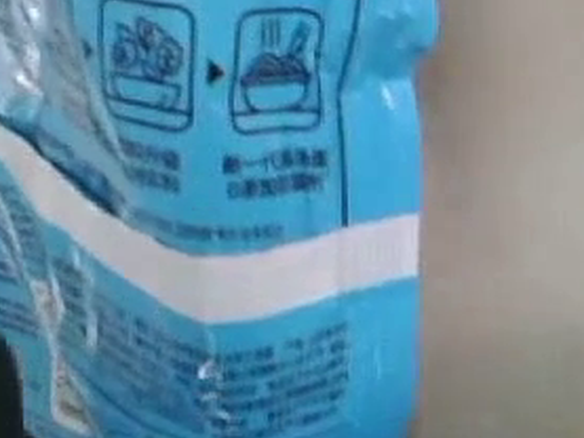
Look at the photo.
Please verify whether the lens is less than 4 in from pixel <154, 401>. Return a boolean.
False
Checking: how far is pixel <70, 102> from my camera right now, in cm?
Approximately 16 cm.
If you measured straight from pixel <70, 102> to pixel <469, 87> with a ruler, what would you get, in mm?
About 64 mm apart.
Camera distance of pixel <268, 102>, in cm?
Looks like 15 cm.
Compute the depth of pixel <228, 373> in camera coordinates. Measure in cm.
16 cm or so.
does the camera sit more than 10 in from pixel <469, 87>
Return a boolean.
False
